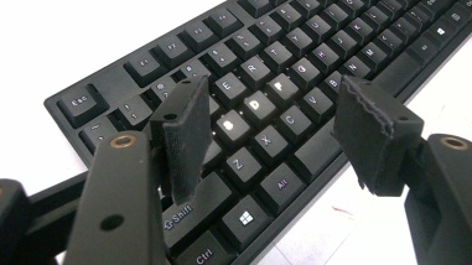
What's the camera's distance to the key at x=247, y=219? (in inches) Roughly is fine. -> 5 inches
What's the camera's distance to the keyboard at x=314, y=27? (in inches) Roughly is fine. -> 7 inches
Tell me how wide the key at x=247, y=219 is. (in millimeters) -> 20 millimeters
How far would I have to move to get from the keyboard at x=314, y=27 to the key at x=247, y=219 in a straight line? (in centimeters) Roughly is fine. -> 13 centimeters
